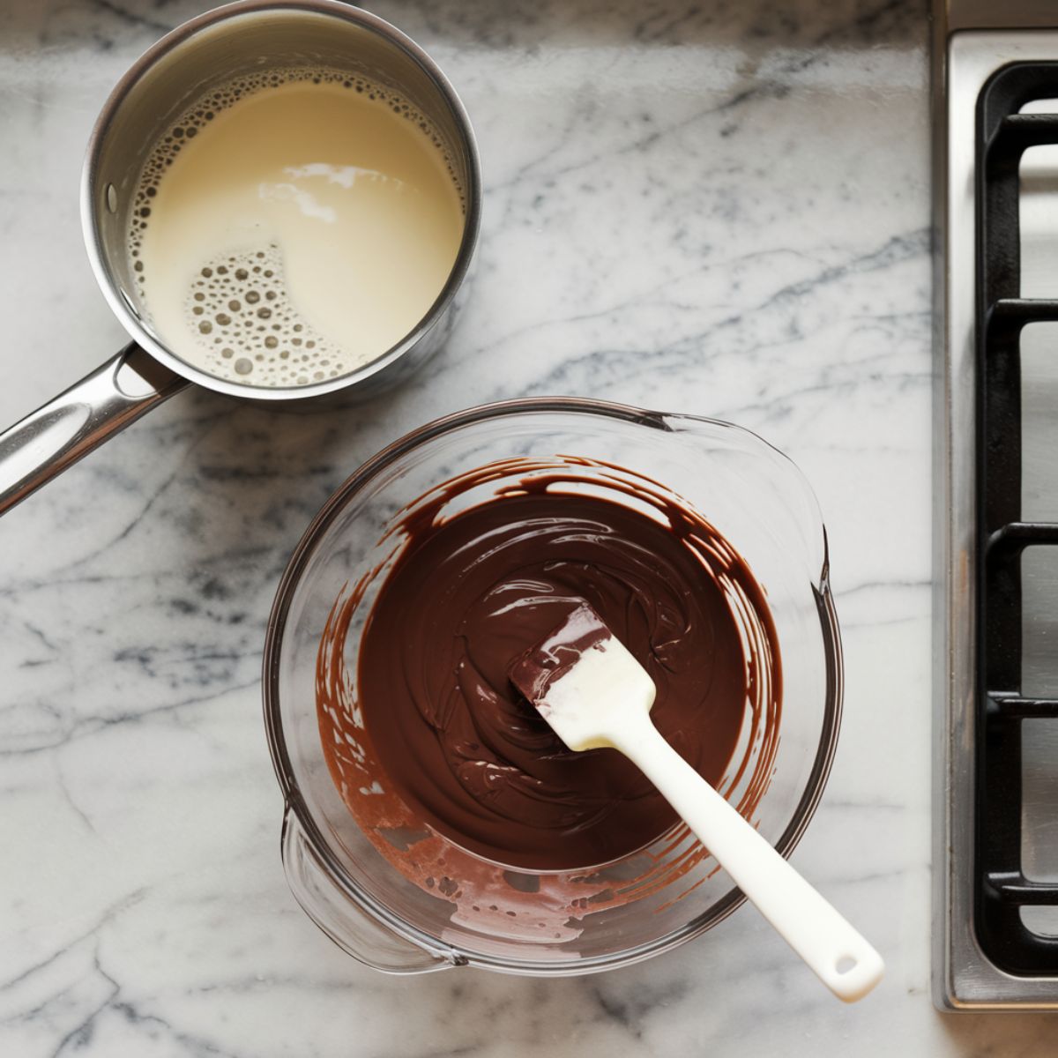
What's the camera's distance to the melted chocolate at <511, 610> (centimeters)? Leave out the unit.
66.6
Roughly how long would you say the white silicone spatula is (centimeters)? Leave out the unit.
17.5
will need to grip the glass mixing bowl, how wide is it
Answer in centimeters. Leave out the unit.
22.7
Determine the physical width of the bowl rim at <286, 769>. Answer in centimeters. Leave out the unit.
21.8
